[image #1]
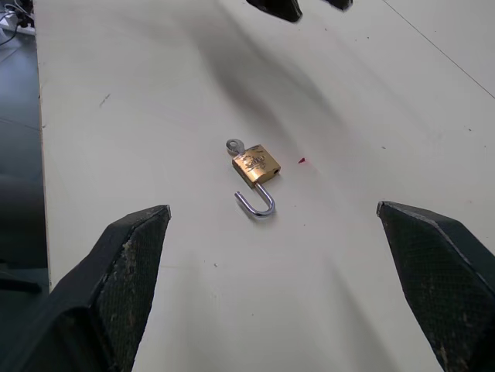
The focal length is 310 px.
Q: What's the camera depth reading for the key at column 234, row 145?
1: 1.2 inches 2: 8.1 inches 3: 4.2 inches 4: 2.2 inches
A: 2
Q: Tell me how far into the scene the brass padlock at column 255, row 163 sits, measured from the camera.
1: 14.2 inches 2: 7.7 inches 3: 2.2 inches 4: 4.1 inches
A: 2
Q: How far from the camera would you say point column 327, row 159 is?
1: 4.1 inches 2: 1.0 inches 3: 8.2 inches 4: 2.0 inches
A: 3
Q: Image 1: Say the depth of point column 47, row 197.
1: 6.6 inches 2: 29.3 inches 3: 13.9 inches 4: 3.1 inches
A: 1
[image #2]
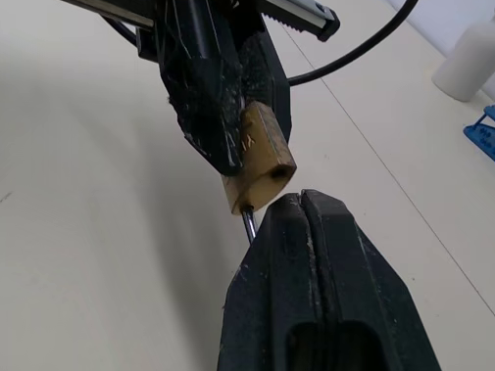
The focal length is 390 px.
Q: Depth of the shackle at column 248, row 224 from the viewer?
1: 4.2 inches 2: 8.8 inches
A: 1
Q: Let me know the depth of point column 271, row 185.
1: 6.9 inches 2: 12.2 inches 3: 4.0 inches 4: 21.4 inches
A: 3
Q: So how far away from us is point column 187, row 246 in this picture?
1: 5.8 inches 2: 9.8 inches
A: 2
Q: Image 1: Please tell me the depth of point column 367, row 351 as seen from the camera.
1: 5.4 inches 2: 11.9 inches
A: 1
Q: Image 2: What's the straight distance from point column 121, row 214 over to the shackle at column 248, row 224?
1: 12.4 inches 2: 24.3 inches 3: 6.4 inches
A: 3
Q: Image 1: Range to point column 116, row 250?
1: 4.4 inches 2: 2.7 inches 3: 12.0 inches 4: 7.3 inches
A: 2
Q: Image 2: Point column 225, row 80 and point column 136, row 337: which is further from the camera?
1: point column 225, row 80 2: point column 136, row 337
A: 2
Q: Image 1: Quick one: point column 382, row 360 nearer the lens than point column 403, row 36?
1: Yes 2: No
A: 1
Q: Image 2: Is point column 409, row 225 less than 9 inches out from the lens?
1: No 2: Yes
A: 1
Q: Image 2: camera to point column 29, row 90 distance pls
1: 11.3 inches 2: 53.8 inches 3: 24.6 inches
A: 1
